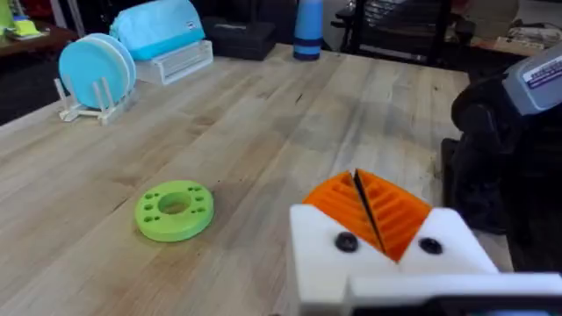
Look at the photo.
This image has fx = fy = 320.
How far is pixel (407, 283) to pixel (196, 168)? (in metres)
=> It comes to 0.414 m.
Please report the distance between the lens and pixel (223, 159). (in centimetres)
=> The depth is 49.0 cm.
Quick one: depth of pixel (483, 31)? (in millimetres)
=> About 1678 mm from the camera.
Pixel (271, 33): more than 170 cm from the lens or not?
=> no
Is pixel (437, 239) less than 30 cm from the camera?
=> yes
